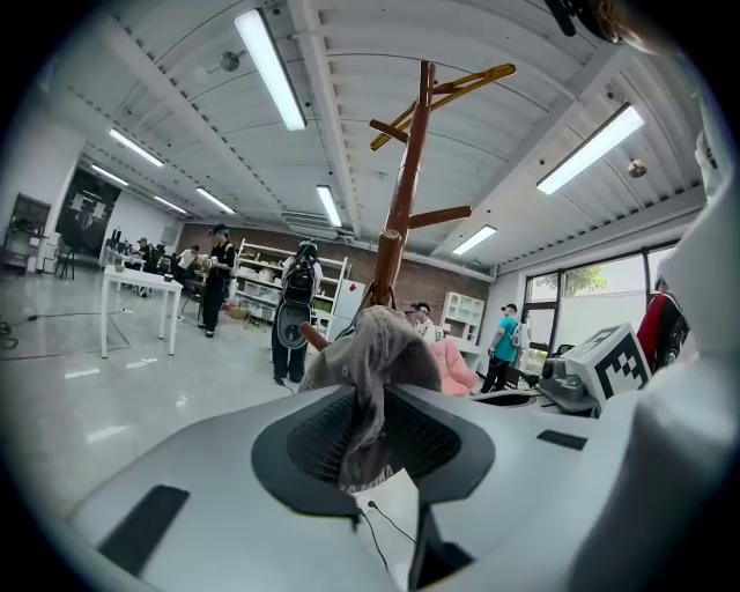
line length the spot at pixel x=265, y=195 to the spot at pixel x=502, y=165 (m): 4.22
the spot at pixel x=526, y=269 distance to camera (m): 3.10
depth to the spot at pixel x=454, y=234 (m): 3.02
greater camera distance (the spot at pixel x=434, y=305, the spot at pixel x=502, y=165): spot at pixel x=434, y=305
the spot at pixel x=251, y=281 distance from lens (m): 3.92
farther from lens, the spot at pixel x=289, y=375 or the spot at pixel x=265, y=195: spot at pixel x=265, y=195
